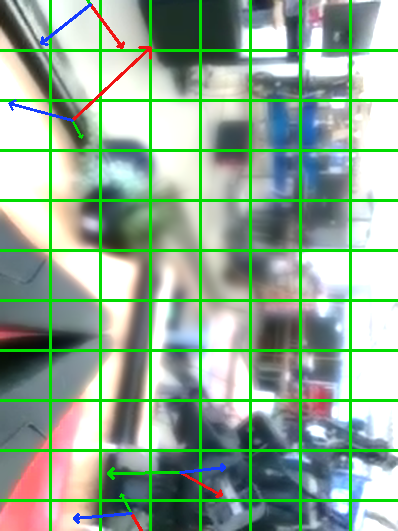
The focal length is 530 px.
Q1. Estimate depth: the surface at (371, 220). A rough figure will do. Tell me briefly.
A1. Approximately 5.5 metres.

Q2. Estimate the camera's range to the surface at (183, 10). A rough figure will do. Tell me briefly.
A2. 3.5 metres, roughly.

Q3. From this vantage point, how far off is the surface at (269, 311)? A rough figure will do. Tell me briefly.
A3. About 5.5 metres.

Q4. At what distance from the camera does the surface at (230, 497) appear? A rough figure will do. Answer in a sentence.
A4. The depth is 0.6 metres.

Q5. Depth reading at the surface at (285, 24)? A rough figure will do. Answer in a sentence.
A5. Its depth is about 4.2 metres.

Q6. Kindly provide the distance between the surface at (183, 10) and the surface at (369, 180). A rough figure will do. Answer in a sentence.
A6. The distance is about 3.0 metres.

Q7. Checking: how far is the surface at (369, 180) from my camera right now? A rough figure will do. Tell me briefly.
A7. 5.6 metres or so.

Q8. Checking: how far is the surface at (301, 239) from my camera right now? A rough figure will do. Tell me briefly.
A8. Looks like 5.6 metres.

